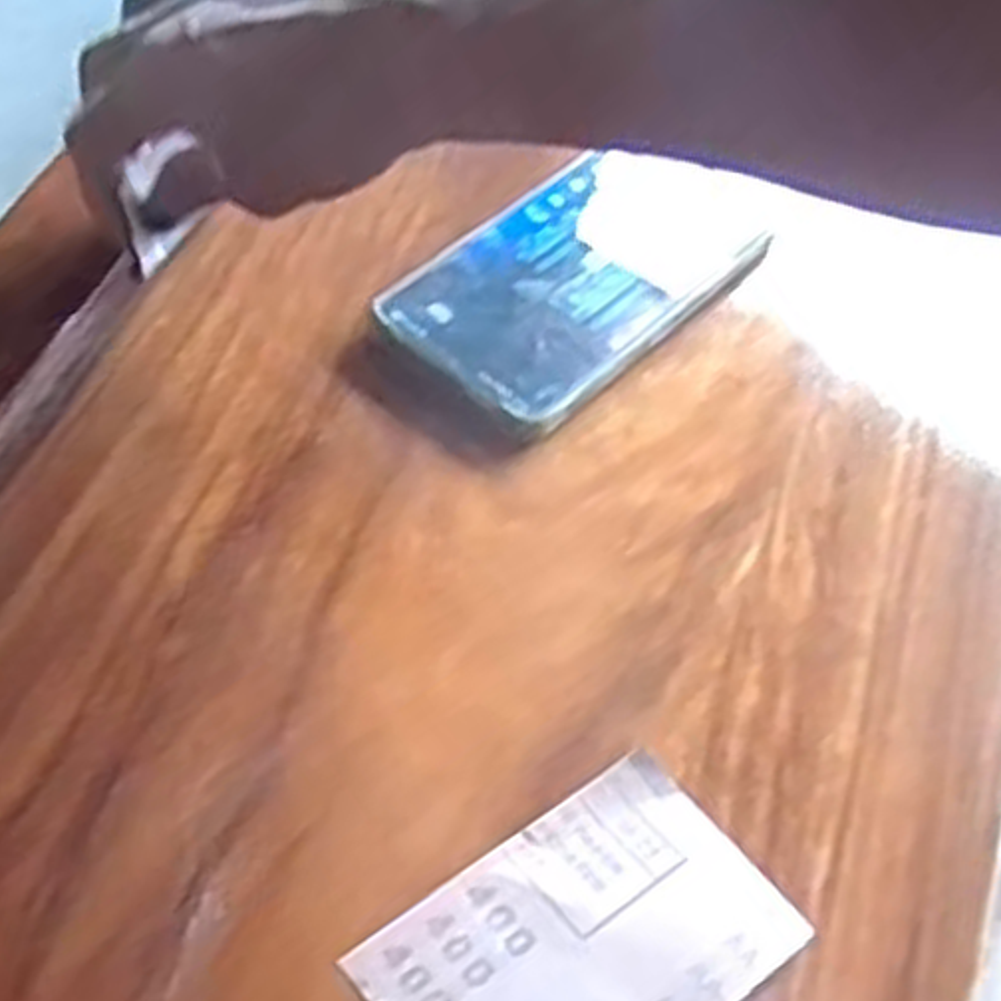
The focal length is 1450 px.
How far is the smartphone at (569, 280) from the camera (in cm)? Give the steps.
Opposite edges: (443, 382), (704, 172)
Real size across the line of sight ≈ 12.4 cm
Size in the image = sqrt((704 - 443)^2 + (382 - 172)^2) = 335 px
Depth = focal length * real size / size in the image = 1450 * 12.4 / 335 = 53.7 cm
